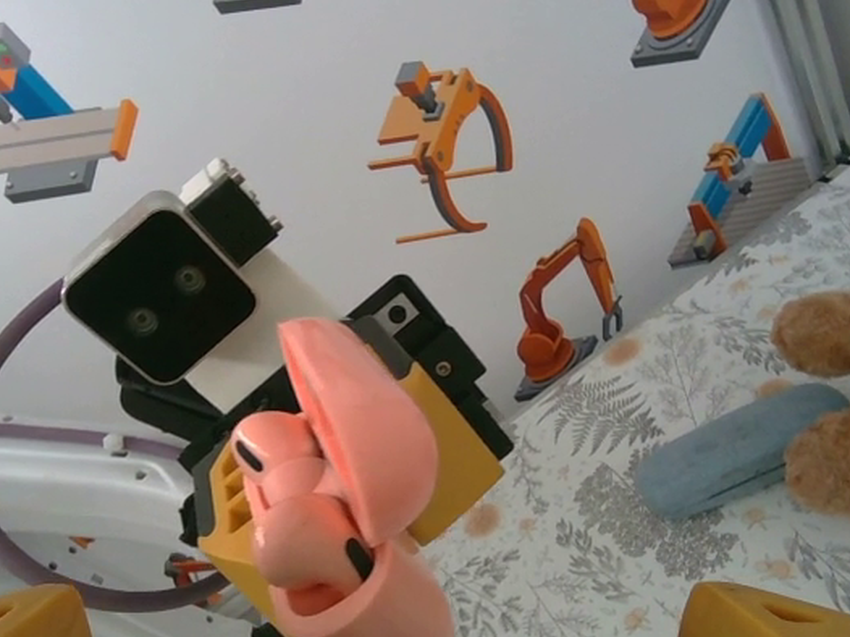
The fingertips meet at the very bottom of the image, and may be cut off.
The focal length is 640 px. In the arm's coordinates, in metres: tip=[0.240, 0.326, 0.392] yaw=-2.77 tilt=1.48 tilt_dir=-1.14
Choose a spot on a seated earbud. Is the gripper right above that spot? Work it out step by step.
Seated earbud: pixel (309, 545)
Where the gripper would land: (385, 615)
Gap right in the image ≈ -0.006 m
Gap up in the image ≈ 0.008 m
Image right, in the arm's axes = (cos(yaw), sin(yaw)) = (cos(-2.77), sin(-2.77)) = (-0.932, -0.363)
Image up, in the arm's axes = (-sin(yaw), cos(yaw)) = (0.363, -0.932)
Move = gap right × image right + gap up × image up = -0.006 × (-0.932, -0.363) + 0.008 × (0.363, -0.932) = (0.008, -0.005) m
Target = tip + move = (0.240, 0.326) + (0.008, -0.005) = (0.248, 0.321) m
Length of the move = √(0.008² + (-0.005)²) = 0.009 m
Lined up (within 0.02 m)? 0.009 < 0.02, so yes
